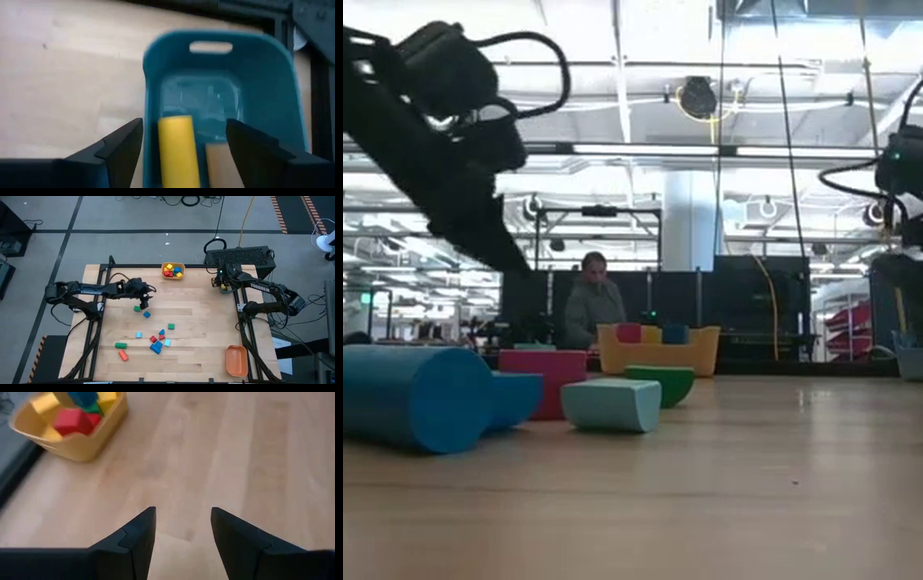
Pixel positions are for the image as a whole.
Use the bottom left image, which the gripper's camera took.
**Please report the left/right offset of the yellow bin near <84, 442> from the gripper.**
11.7cm left

**Distance from the jaw tips to the yellow bin near <84, 442> along the approach axis?**
12.1cm

**Determine, in the wrist camera frame, whether the TCP must shift up or down to point straight at the yellow bin near <84, 442>.**
up

